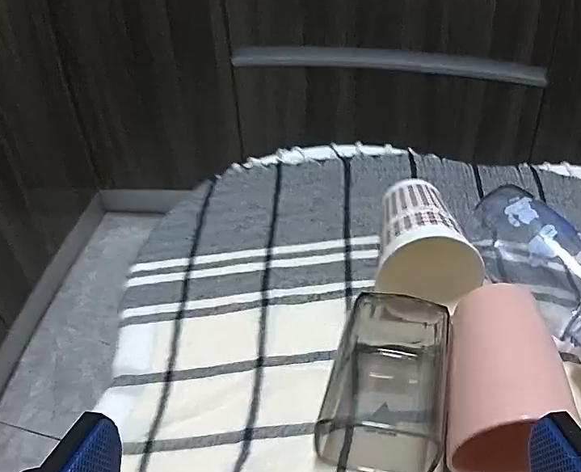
does the pink cup sit further than 11 centimetres away from the lens
Answer 'not visible' if you can't see it.
Yes.

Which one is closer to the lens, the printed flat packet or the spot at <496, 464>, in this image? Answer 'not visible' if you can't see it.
not visible

Tell me the distance between the camera and the spot at <435, 103>. Measure in cm.
88.7 centimetres.

Is a patterned paper cup visible?
Yes.

